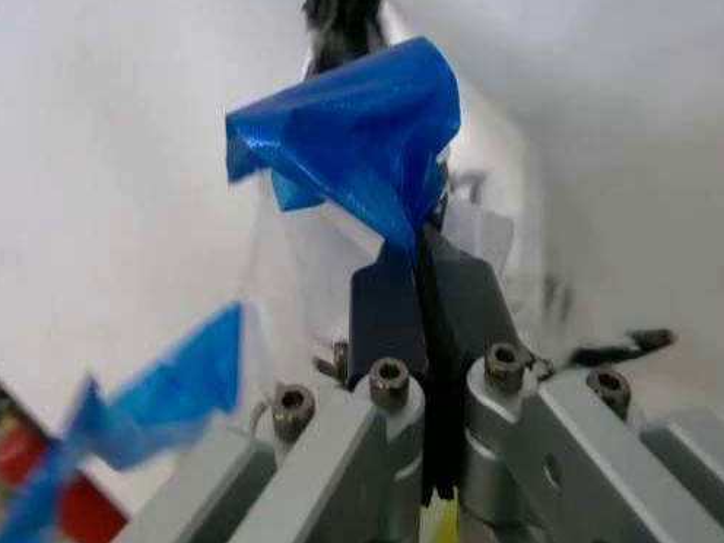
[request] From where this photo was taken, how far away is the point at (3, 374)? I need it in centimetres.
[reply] 78.6 cm.
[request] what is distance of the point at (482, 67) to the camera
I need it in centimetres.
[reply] 40.7 cm.
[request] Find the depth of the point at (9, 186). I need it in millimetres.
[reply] 585 mm.
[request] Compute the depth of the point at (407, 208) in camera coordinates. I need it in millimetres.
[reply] 120 mm.
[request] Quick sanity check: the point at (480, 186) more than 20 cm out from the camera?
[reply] Yes.
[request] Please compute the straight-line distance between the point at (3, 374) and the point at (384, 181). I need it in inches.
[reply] 35.9 in.
